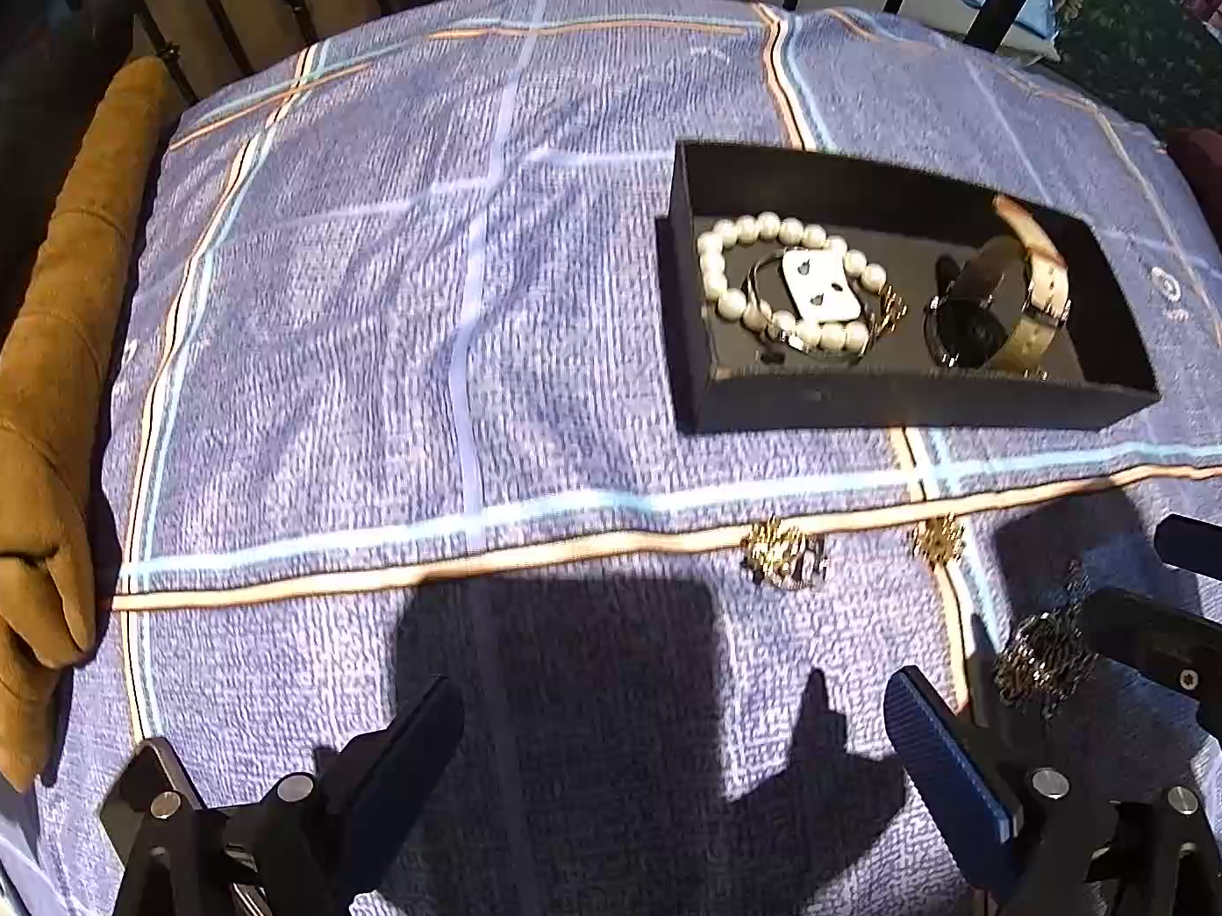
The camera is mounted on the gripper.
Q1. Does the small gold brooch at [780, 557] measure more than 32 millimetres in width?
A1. No.

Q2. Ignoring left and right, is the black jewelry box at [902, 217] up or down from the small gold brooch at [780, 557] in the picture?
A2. up

